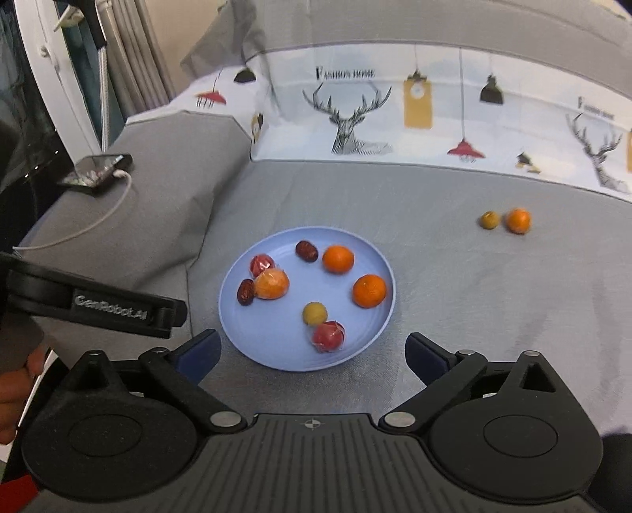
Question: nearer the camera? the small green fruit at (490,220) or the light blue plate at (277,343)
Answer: The light blue plate.

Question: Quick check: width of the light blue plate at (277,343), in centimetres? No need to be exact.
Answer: About 20cm.

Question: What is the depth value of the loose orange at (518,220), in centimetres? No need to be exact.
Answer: Roughly 34cm.

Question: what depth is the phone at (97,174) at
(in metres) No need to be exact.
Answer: Its depth is about 0.31m.

